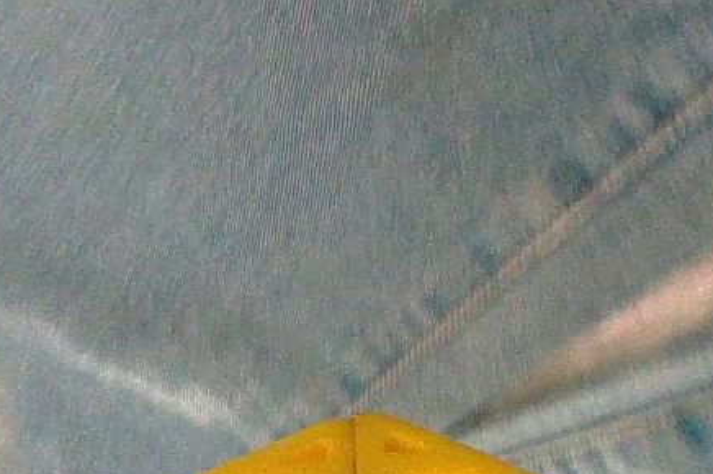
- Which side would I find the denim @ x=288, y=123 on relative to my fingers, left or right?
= left
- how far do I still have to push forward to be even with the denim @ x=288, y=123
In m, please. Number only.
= 0.088
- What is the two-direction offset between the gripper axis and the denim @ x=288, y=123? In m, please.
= left 0.016, up 0.021
